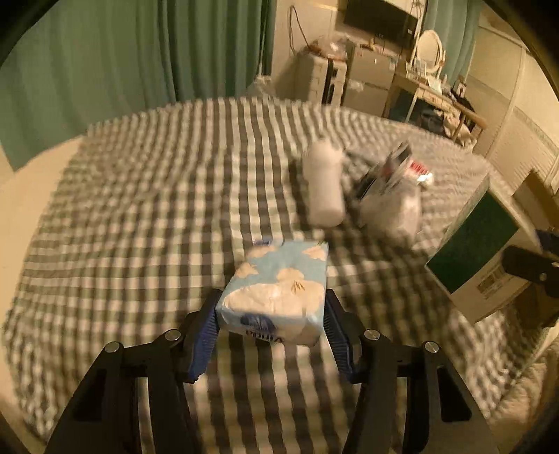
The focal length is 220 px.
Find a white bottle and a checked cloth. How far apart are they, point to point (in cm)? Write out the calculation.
White bottle: at (322, 184), depth ≈ 20.0 cm
Checked cloth: at (139, 209), depth ≈ 18.9 cm
Difference across the image ≈ 18.5 cm
Depth difference = 20.0 - 18.9 = 1.1 cm
Distance = √(difference across the image² + depth difference²) = √(18.5² + 1.1²) = 18.5 cm
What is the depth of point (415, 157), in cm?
29.5
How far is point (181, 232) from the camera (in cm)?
17.9
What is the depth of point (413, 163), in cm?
27.9
